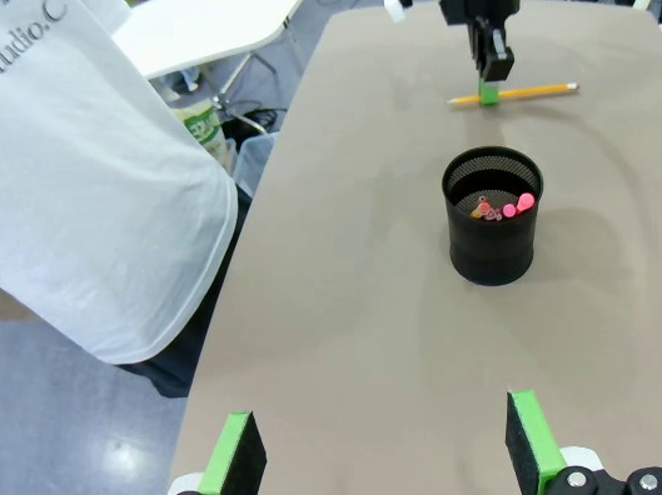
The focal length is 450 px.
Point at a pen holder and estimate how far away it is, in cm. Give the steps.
Position in the image: (489, 251)
Edges: (492, 146), (492, 284)
Apparent span = 284 - 146 = 138 px
Real span ≈ 12.5 cm
Depth = focal length · real span / apparent span = 450 · 12.5 / 138 = 40.8 cm
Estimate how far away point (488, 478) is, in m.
0.335
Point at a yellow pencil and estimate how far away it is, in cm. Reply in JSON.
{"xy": [565, 89], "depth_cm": 52.6}
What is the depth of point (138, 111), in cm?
48.3
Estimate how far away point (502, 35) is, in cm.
42.5
